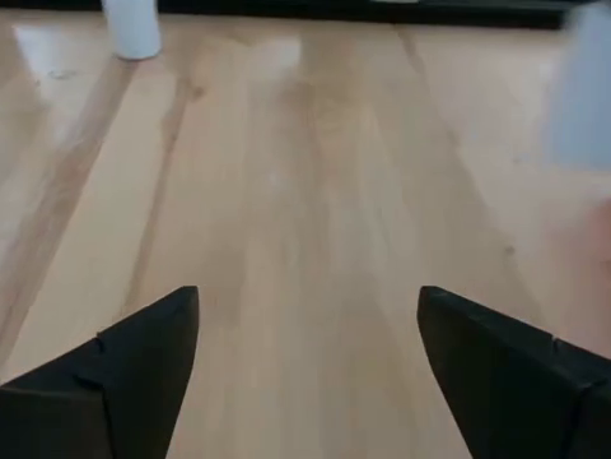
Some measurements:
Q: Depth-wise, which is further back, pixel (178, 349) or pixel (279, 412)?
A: Pixel (279, 412)
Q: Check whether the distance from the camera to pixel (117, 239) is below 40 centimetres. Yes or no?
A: Yes
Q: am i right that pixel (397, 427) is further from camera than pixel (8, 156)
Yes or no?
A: No
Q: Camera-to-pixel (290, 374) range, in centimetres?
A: 17 centimetres
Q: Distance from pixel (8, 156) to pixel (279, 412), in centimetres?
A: 23 centimetres
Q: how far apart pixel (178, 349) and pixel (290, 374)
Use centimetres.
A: 9 centimetres
